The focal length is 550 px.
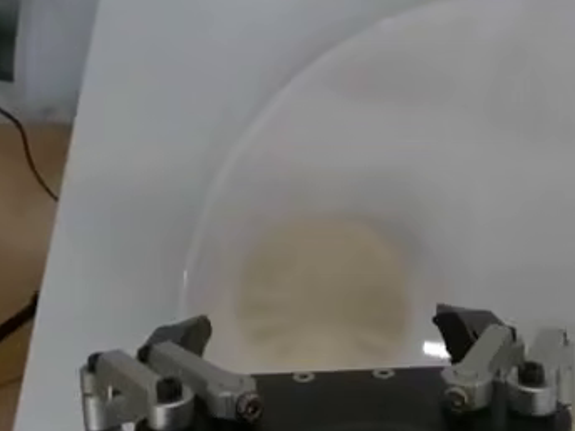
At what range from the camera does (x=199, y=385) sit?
0.157 m

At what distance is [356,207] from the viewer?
0.268 meters

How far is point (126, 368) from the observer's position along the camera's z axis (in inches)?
6.64

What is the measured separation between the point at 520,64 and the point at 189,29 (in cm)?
16.4

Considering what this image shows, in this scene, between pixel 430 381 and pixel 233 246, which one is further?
pixel 233 246

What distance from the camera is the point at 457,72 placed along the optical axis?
26.4 cm

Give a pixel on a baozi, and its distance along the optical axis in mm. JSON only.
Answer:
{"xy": [321, 278], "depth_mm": 269}

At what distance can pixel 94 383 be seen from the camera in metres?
0.181

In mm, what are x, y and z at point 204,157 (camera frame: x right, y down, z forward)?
(-41, -28, 271)

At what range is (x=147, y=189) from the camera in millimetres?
271

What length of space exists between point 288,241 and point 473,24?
0.458ft

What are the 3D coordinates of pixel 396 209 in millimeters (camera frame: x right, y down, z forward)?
(53, -3, 269)

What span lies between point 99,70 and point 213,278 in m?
0.117

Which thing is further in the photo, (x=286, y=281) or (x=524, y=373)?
(x=286, y=281)

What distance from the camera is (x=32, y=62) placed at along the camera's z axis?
2.523 feet

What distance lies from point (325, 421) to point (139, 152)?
174 millimetres

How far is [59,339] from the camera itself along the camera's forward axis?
273mm
